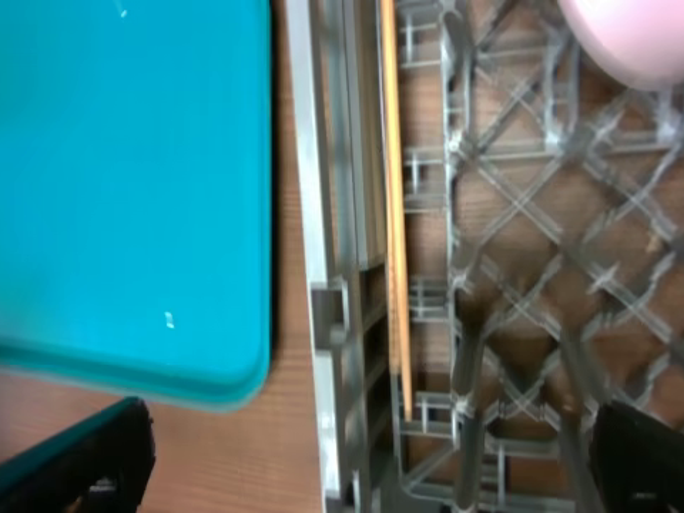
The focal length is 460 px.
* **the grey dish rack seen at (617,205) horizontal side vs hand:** right
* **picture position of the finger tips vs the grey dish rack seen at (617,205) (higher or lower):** lower
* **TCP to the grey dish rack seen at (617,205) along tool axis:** 6 inches
